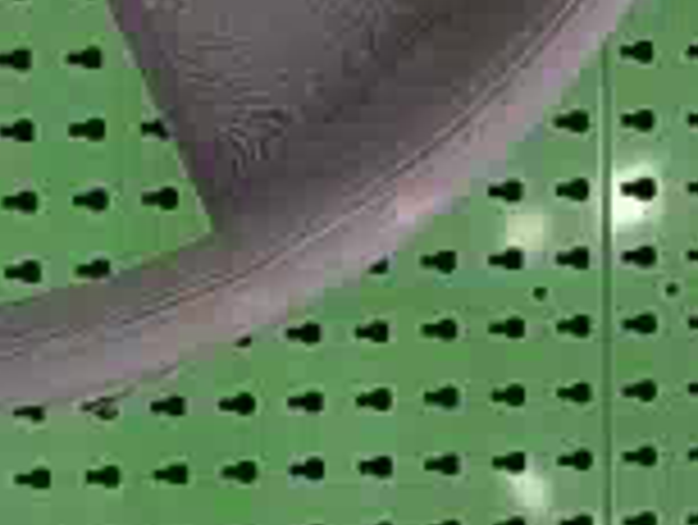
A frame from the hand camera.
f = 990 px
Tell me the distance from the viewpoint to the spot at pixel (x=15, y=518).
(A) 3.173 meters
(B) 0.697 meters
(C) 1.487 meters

(B) 0.697 meters

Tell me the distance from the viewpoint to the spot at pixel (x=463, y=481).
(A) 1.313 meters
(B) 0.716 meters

(B) 0.716 meters

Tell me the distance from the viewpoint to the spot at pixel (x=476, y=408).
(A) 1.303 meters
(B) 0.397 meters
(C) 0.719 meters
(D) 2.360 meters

(C) 0.719 meters

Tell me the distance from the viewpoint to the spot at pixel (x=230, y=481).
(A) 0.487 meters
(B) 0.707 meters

(B) 0.707 meters

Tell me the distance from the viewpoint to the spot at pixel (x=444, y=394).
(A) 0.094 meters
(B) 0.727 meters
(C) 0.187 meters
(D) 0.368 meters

(B) 0.727 meters

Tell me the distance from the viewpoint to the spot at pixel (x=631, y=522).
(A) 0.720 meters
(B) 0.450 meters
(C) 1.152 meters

(A) 0.720 meters

